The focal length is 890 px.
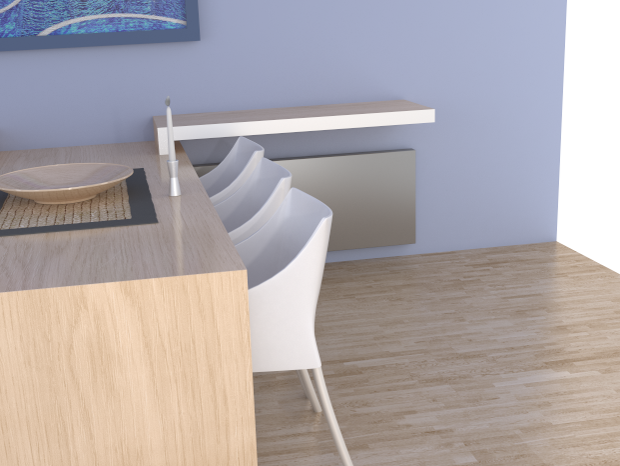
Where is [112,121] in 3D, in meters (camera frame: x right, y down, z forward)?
(-0.97, -0.55, 4.34)

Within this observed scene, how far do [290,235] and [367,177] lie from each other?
6.10 ft

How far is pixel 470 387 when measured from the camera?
319cm

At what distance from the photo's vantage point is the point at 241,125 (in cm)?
401

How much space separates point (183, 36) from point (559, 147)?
2.12 meters

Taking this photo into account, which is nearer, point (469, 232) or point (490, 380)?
point (490, 380)

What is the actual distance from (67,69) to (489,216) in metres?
2.35

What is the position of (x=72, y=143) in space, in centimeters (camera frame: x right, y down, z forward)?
(-117, -44, 432)

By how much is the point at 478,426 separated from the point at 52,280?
1.48 m

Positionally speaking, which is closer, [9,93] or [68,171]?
[68,171]

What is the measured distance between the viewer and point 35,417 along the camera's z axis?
2184 millimetres

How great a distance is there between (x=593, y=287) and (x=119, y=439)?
8.86ft

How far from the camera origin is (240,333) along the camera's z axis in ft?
7.38

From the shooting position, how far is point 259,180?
133 inches

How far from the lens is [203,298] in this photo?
2.20 m

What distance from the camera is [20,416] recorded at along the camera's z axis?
2.18 m

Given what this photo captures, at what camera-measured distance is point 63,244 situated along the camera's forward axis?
2506mm

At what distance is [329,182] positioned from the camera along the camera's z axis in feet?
15.0

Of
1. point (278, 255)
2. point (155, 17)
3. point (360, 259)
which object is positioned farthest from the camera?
point (360, 259)

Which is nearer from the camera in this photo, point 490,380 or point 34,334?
point 34,334

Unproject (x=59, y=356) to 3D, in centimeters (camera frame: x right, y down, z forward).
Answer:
(-62, 31, 216)

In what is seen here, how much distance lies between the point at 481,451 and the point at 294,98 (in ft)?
7.56

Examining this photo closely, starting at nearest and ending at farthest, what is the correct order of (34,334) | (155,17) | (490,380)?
(34,334), (490,380), (155,17)
